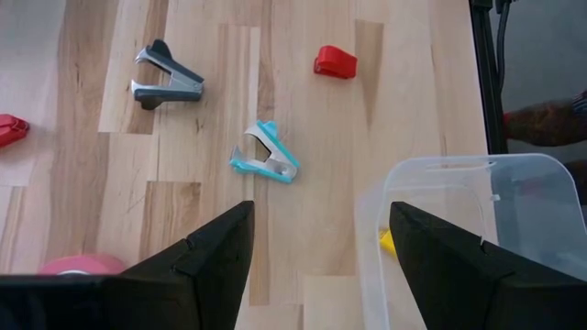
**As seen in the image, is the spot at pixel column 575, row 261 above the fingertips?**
No.

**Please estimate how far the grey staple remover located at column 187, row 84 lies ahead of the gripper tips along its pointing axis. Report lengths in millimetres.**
About 164 millimetres, forward only.

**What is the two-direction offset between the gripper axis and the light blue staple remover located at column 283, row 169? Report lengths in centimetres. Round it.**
The gripper should go 2 centimetres left and 3 centimetres down.

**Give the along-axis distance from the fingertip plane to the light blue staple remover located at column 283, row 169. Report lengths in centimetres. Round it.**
14 centimetres more.

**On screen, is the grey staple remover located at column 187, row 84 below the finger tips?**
No.

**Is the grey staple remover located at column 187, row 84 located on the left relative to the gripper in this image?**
Yes.

